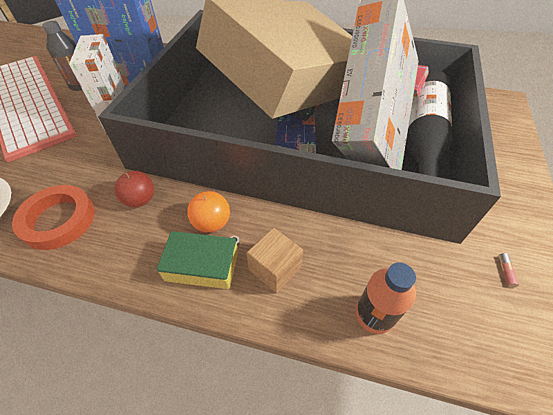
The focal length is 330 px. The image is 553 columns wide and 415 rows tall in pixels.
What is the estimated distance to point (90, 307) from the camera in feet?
4.691

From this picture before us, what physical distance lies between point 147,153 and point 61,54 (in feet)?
1.183

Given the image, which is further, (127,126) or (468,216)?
(127,126)

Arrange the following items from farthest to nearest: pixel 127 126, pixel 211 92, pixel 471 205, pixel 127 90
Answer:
1. pixel 211 92
2. pixel 127 90
3. pixel 127 126
4. pixel 471 205

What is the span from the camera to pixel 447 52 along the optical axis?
2.216 feet

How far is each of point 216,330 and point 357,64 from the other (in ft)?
1.373

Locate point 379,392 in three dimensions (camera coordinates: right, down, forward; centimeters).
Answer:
(38.0, 68.4, 123.3)

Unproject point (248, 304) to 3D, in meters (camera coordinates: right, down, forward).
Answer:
(-0.040, 0.137, 0.470)

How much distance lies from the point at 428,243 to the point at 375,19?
345 millimetres

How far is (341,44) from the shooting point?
0.571 m

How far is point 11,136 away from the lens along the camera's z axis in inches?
25.94

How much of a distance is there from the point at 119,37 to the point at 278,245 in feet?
1.823

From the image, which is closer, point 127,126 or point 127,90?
point 127,126

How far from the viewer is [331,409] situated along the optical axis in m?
1.201

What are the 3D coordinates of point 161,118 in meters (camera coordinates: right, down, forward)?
(-0.237, -0.183, 0.686)

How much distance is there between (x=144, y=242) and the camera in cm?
53.2

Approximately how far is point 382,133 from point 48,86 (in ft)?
2.493

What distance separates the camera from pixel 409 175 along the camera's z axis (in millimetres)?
455

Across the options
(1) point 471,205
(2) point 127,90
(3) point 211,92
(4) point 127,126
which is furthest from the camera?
(3) point 211,92

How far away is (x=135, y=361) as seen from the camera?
1300 mm

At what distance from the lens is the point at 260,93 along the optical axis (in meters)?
0.492

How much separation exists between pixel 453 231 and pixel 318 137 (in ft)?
0.999
